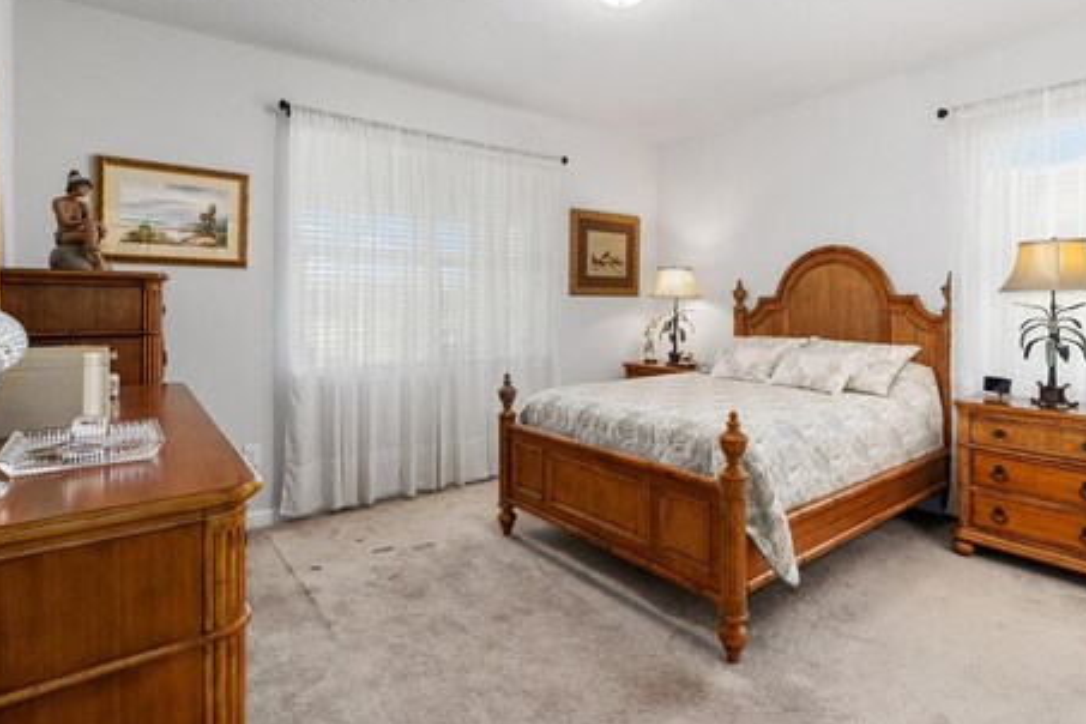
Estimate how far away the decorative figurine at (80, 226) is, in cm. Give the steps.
Opposite edges: (76, 169), (76, 270)
True span ≈ 37.8 cm
Span in the image = 270 - 169 = 101 px
Focal length ≈ 640 px
Distance = focal length * true span / span in the image = 640 * 37.8 / 101 = 239.5 cm
